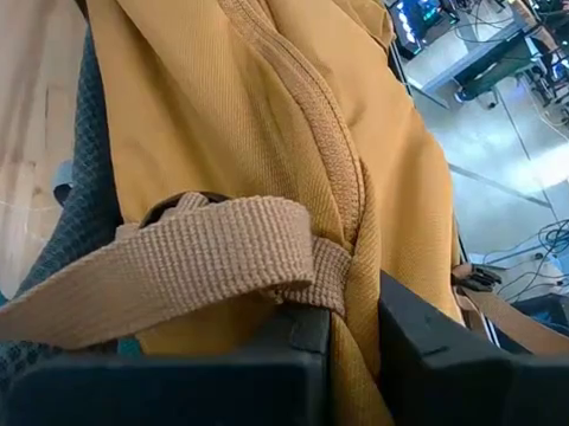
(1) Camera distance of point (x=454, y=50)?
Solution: 313.9 centimeters from the camera.
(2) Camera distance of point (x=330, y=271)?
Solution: 8.2 centimeters from the camera.
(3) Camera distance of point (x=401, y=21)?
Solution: 319.9 centimeters from the camera.
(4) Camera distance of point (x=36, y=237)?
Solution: 21.4 centimeters from the camera.
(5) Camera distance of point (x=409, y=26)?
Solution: 317.8 centimeters from the camera.
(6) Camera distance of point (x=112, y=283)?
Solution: 8.0 centimeters from the camera.
